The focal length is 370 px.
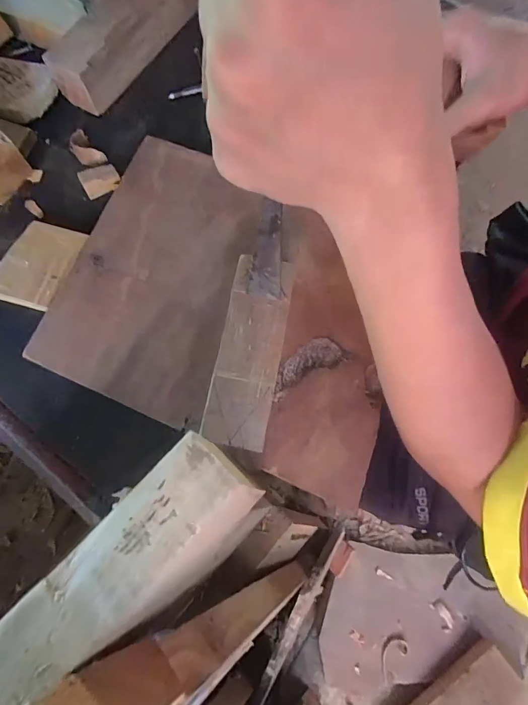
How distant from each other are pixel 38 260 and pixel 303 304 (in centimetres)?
21.6

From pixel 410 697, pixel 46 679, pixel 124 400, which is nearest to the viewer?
pixel 46 679

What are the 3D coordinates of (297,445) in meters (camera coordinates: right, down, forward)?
(0.023, 0.065, 0.262)

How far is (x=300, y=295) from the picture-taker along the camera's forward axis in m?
0.29

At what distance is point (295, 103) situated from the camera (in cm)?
11.4

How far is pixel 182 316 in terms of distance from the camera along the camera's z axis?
0.28m

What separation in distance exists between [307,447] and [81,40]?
0.40 meters

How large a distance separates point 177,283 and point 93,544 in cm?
18.8

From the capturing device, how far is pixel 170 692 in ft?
0.62

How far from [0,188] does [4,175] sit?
0.01 metres

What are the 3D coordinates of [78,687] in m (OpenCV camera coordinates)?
(-0.075, 0.135, 0.152)

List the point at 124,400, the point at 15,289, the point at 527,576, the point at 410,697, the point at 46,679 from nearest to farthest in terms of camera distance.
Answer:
the point at 46,679, the point at 527,576, the point at 124,400, the point at 15,289, the point at 410,697

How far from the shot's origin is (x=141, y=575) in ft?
0.54

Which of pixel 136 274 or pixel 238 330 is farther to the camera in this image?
pixel 136 274

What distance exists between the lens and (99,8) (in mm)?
358

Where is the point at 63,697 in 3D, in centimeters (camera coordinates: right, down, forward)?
(-7.7, 13.2, 14.3)

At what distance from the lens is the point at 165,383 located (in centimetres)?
26.7

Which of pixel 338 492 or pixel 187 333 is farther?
pixel 187 333

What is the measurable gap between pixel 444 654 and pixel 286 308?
97.5 cm

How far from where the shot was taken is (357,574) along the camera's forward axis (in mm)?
858

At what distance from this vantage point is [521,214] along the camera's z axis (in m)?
0.54

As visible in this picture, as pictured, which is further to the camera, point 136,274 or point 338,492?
point 136,274
